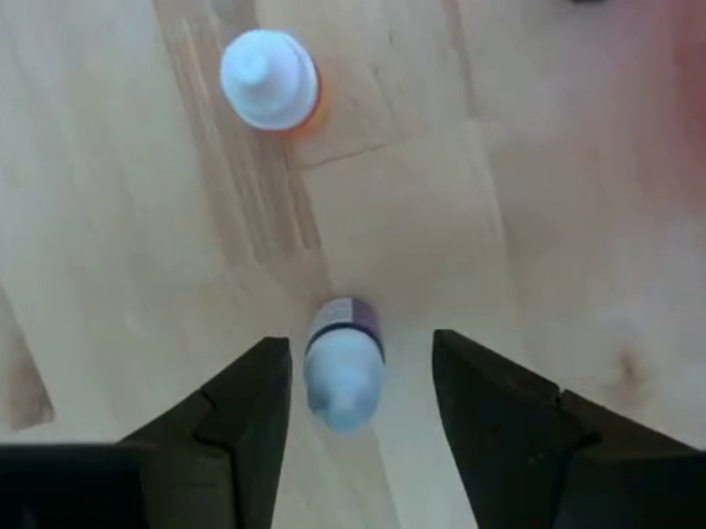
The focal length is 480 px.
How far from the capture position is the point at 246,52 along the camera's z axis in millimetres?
81

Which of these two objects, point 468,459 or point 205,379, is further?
point 205,379

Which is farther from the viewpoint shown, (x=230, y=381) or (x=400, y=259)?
(x=400, y=259)

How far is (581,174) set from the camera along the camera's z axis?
12.4 cm

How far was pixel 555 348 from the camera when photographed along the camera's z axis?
0.440ft

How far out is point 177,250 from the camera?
5.00 inches

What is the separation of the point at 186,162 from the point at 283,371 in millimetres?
66

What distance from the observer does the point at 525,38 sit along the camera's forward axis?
0.382 ft

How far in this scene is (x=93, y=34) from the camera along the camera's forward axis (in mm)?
115

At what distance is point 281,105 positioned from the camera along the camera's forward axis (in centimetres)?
8.8

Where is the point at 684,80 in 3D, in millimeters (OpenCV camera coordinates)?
(79, -44, 119)

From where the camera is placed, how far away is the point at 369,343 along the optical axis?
10.6cm

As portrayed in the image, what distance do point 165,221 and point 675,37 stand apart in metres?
0.134

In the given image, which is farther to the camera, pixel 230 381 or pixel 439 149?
pixel 439 149

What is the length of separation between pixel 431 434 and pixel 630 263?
7.1cm

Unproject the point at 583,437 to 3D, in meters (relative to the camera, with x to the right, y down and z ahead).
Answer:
(0.029, 0.022, 0.063)

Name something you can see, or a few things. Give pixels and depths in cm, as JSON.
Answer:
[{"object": "orange bottle", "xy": [271, 81], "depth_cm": 8.3}]

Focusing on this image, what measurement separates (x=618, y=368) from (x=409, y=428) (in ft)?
0.197
